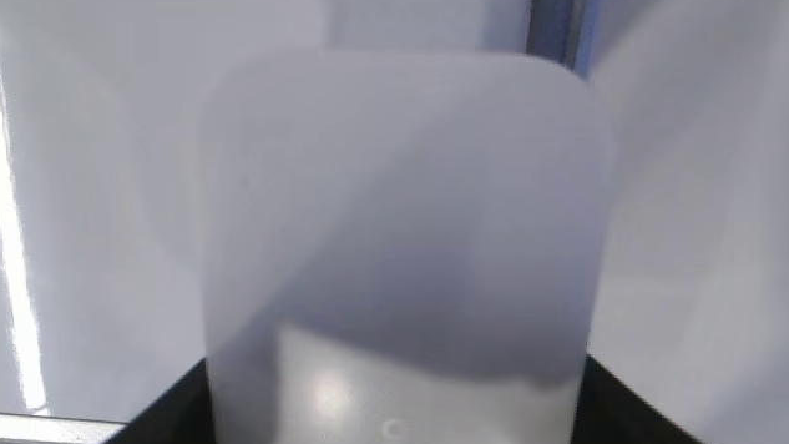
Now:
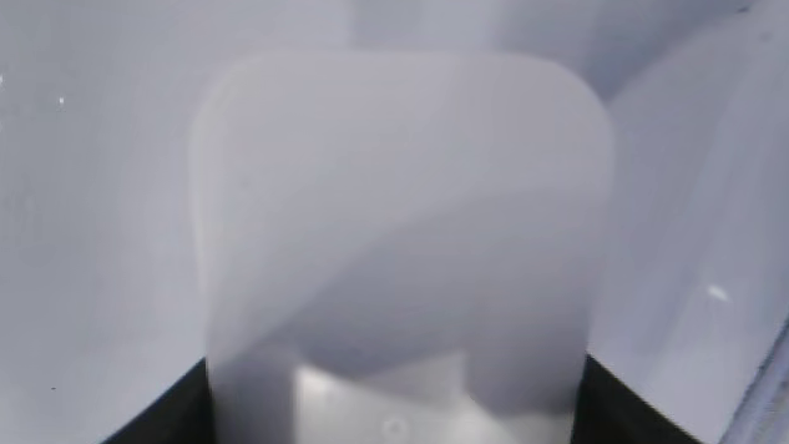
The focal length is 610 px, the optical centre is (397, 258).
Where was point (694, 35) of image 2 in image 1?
out of view
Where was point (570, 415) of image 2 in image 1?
on the gripper
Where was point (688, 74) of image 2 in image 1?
out of view
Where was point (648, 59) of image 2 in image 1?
out of view
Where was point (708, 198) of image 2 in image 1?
out of view
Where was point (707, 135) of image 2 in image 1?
out of view
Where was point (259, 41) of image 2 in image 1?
out of view
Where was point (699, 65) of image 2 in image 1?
out of view
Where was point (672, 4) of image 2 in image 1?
out of view
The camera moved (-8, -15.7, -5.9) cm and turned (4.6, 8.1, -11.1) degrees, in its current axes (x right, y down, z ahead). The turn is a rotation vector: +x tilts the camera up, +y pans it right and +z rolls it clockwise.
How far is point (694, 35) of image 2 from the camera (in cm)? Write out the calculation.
In image 1: out of view, so can't triangulate
Estimated depth: about 17.9 cm
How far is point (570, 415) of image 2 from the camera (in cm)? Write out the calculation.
In image 1: it moves with the camera, so can't triangulate
Estimated depth: about 10.6 cm
